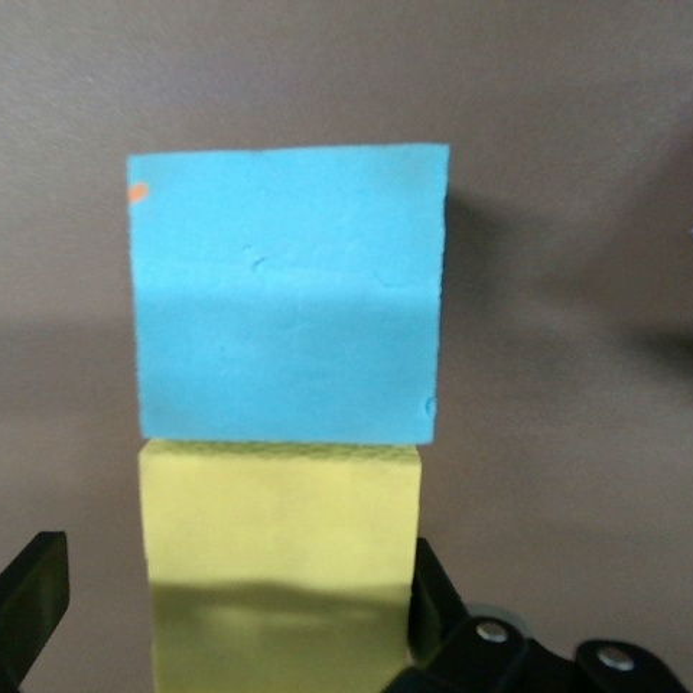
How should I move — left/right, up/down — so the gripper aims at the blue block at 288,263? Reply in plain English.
1.4 centimeters to the right and 8.4 centimeters up in the gripper's own frame.
